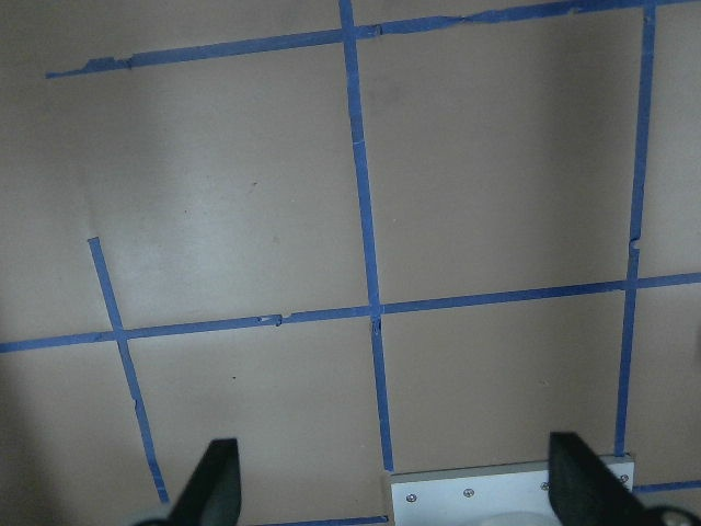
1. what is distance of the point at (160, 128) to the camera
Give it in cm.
43.0 centimetres from the camera.
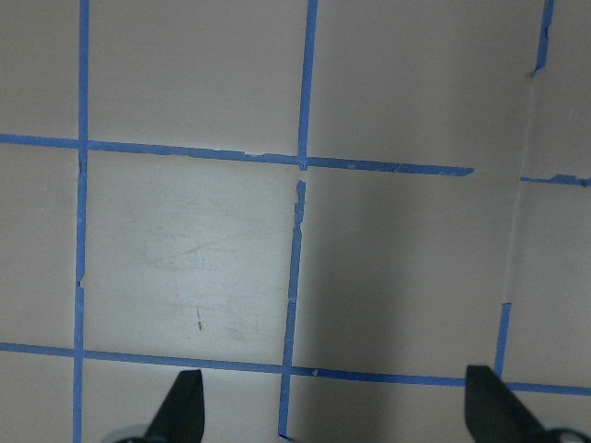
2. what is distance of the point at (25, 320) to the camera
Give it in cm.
48.6 centimetres from the camera.
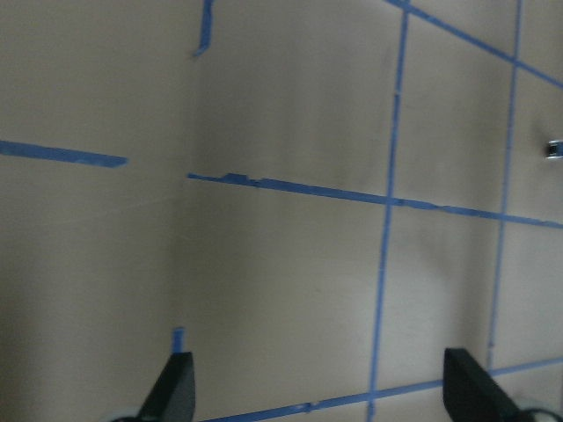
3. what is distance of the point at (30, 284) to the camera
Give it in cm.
31.0 centimetres from the camera.
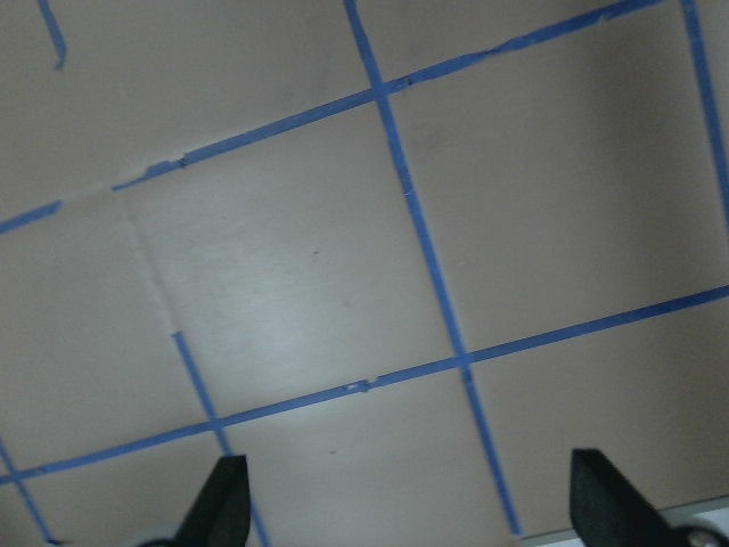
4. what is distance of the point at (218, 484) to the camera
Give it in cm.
12.9 centimetres from the camera.
